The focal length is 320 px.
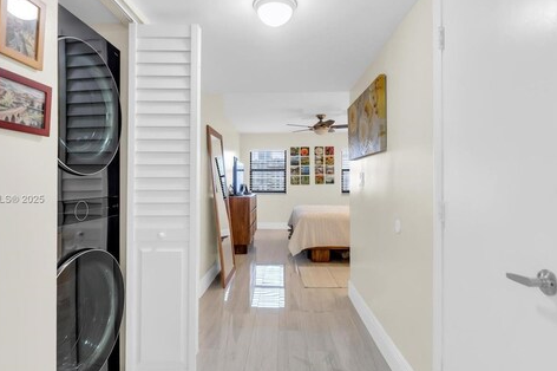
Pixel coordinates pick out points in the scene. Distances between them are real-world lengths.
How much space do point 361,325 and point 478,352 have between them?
5.26ft

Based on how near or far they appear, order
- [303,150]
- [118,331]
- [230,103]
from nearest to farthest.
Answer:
[118,331], [230,103], [303,150]

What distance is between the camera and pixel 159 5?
1.79 m

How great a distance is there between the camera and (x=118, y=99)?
170 cm

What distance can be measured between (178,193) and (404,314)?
4.93 feet

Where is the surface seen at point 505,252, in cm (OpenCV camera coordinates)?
(73, 22, 103)

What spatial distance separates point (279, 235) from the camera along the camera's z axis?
7.25 metres

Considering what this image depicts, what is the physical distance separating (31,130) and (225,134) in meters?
4.52

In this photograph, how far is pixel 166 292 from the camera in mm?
1761

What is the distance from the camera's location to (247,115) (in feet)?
19.1

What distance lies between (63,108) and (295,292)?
112 inches

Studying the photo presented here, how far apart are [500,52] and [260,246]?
5.34 m

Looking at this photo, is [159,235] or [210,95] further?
[210,95]

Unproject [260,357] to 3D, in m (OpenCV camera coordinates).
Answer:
(-0.13, 1.18, 2.13)

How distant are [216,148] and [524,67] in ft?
11.5

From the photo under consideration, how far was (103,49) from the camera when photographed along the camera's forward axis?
63.8 inches

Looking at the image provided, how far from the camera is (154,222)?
70.6 inches

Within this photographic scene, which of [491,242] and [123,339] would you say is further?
[123,339]

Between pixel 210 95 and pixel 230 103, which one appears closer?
pixel 210 95

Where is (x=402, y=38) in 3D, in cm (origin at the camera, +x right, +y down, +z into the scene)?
(73, -86, 194)

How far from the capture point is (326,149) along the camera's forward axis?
8.06 m

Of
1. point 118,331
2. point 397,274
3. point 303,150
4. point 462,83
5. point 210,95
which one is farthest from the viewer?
point 303,150

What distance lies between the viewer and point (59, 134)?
4.22 feet
